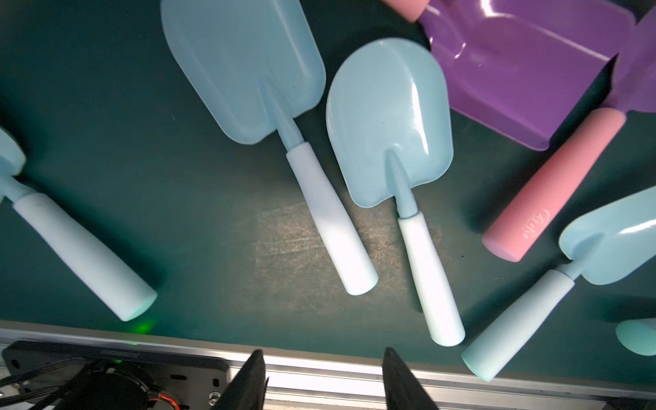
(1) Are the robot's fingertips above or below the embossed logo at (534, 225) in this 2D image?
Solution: In the 2D image, the robot's fingertips are below the embossed logo at (534, 225).
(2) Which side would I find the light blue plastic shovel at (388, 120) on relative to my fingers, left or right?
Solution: Pretty sure it's right.
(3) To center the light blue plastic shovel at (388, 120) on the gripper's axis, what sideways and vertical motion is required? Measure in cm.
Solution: Shift 3.9 centimeters to the right and 7.3 centimeters up.
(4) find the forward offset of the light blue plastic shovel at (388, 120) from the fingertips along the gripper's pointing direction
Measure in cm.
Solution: 8.8 centimeters.
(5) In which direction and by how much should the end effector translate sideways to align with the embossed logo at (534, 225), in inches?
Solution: From here, 5.5 inches to the right.
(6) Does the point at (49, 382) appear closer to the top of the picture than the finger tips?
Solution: No.
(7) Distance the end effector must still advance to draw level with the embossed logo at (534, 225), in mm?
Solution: That'd be 70 millimeters.
